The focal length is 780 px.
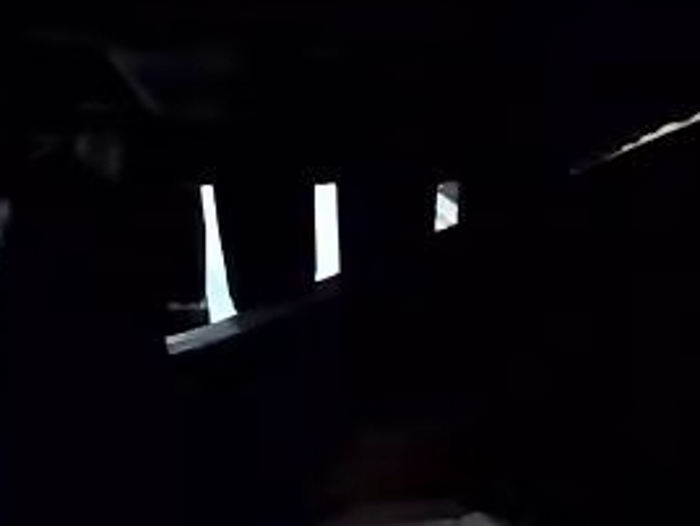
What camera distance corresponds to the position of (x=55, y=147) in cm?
6.2

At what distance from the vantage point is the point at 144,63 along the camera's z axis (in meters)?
0.05

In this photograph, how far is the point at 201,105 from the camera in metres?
0.06

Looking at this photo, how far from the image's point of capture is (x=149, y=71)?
0.178ft
